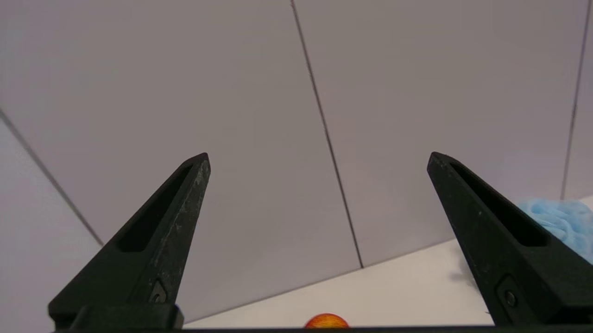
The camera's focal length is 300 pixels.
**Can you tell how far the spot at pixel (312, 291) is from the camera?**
57.7 centimeters.

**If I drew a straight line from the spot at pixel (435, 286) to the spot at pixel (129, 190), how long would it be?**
52.2 centimeters.

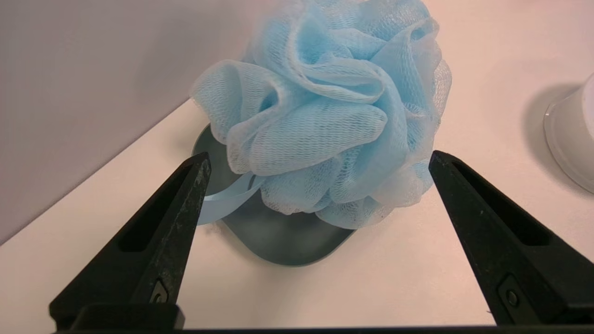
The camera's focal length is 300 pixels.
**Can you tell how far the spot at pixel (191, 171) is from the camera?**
10.7 centimeters.

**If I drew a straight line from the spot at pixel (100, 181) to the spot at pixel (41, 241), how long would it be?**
6.2 centimeters.

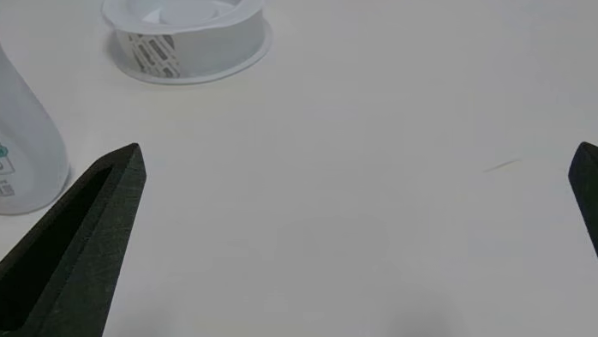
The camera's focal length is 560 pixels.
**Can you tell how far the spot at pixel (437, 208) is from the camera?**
27.6 centimeters.

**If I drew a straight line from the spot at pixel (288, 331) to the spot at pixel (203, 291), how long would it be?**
4.3 centimeters.

